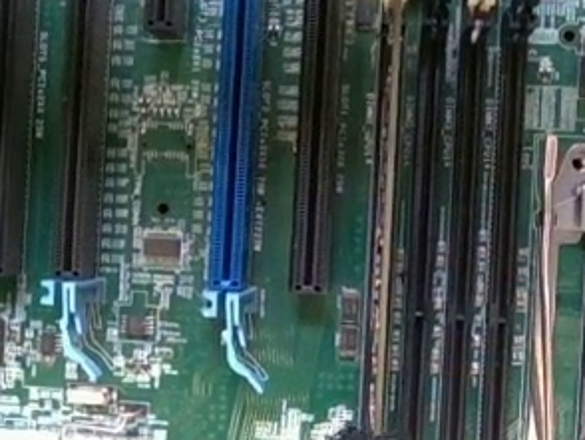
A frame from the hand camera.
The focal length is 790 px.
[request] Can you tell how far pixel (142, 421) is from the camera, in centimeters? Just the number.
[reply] 20.5
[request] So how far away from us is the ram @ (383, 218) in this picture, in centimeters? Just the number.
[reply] 19.7
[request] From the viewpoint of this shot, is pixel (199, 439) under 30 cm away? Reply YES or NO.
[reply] YES
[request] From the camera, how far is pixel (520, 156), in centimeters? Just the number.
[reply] 19.6
